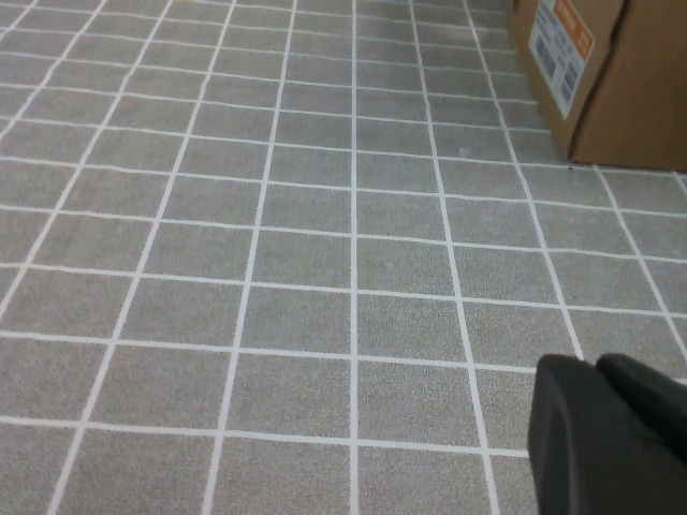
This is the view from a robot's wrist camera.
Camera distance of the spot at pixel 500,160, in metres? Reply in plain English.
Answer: The spot at pixel 500,160 is at a depth of 0.389 metres.
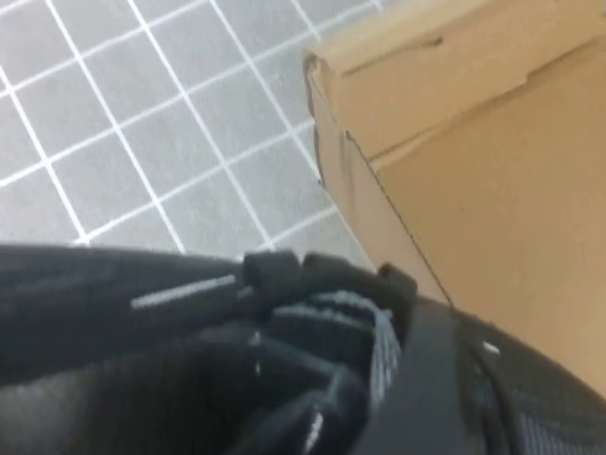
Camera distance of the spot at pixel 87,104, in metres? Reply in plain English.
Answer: The spot at pixel 87,104 is at a depth of 0.475 metres.
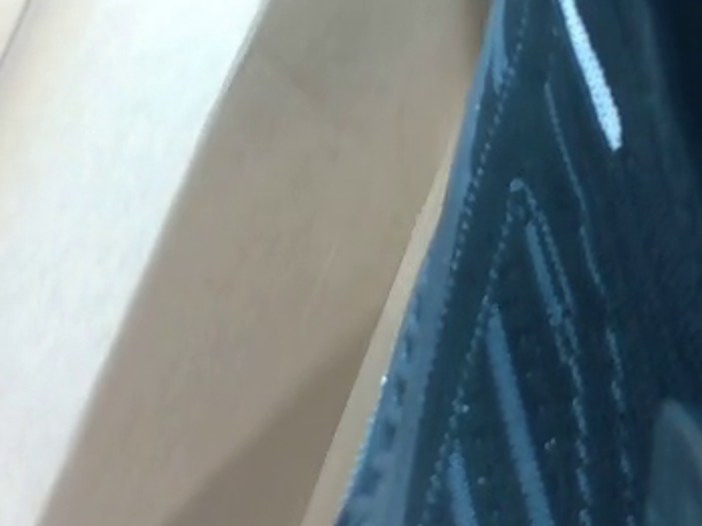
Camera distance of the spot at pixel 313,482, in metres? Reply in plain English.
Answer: The spot at pixel 313,482 is at a depth of 0.407 metres.
